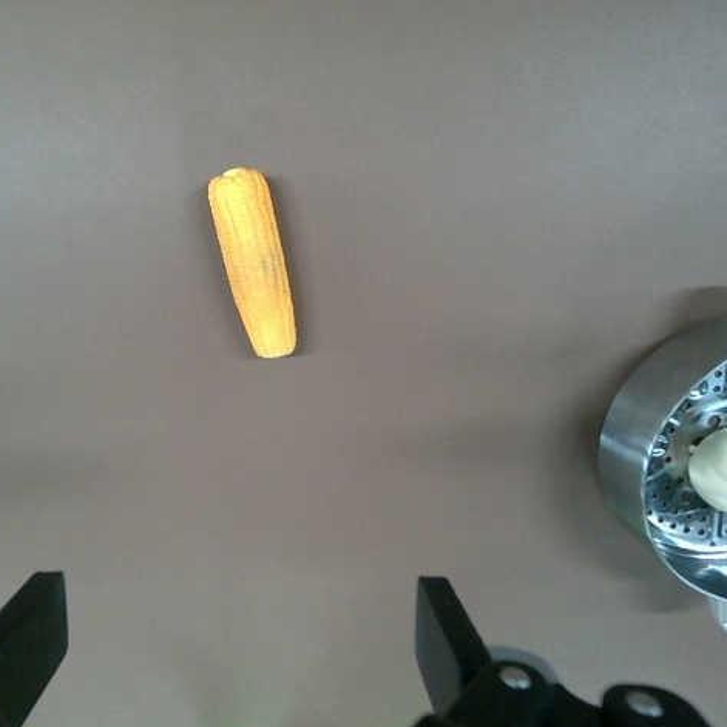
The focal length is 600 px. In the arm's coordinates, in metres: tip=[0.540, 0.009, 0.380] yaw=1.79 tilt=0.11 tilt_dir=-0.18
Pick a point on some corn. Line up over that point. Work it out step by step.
Corn: pixel (240, 196)
Going straight down, the gripper lands at: (286, 353)
Error right in the image ≈ -0.034 m
Error up in the image ≈ 0.127 m
Image right, in the arm's axes = (cos(yaw), sin(yaw)) = (cos(1.79), sin(1.79)) = (-0.217, 0.976)
Image up, in the arm's axes = (-sin(yaw), cos(yaw)) = (-0.976, -0.217)
Move = error right × image right + error up × image up = -0.034 × (-0.217, 0.976) + 0.127 × (-0.976, -0.217) = (-0.117, -0.061) m
Goal = tip + move = (0.540, 0.009) + (-0.117, -0.061) = (0.423, -0.052) m
Length of the move = √((-0.117)² + (-0.061)²) = 0.132 m
Lined up already (within 0.02 m)? 0.132 ≥ 0.02, so no
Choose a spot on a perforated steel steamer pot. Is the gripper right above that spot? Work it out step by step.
Perforated steel steamer pot: pixel (675, 402)
Going straight down, the gripper lands at: (286, 353)
Error right in the image ≈ 0.301 m
Error up in the image ≈ -0.031 m
Image right, in the arm's axes = (cos(yaw), sin(yaw)) = (cos(1.79), sin(1.79)) = (-0.217, 0.976)
Image up, in the arm's axes = (-sin(yaw), cos(yaw)) = (-0.976, -0.217)
Move = error right × image right + error up × image up = 0.301 × (-0.217, 0.976) + (-0.031) × (-0.976, -0.217) = (-0.035, 0.301) m
Goal = tip + move = (0.540, 0.009) + (-0.035, 0.301) = (0.505, 0.310) m
Length of the move = √((-0.035)² + 0.301²) = 0.303 m
Lined up (within 0.02 m)? 0.303 ≥ 0.02, so no
